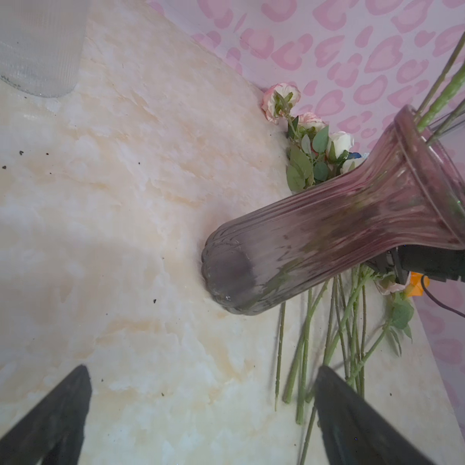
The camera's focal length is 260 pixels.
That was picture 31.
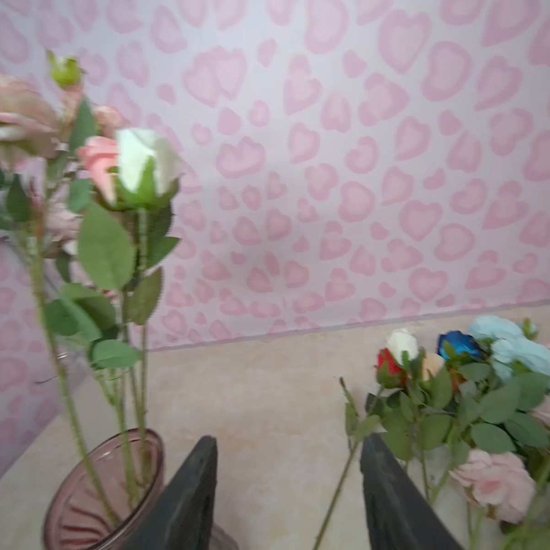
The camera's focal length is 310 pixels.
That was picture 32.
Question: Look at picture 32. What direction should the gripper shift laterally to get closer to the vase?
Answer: left

